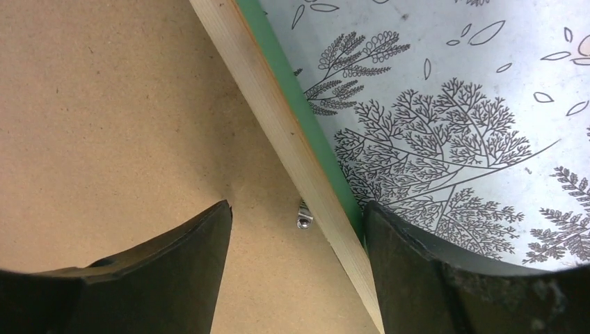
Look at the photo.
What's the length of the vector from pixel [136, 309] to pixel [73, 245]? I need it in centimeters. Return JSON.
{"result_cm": 20}
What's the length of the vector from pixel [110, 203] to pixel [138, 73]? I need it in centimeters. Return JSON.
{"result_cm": 9}
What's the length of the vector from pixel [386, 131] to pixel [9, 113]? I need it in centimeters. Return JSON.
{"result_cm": 20}
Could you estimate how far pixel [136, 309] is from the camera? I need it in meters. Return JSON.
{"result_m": 0.06}
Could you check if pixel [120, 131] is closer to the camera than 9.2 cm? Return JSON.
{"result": false}
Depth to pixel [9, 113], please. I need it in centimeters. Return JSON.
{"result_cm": 17}
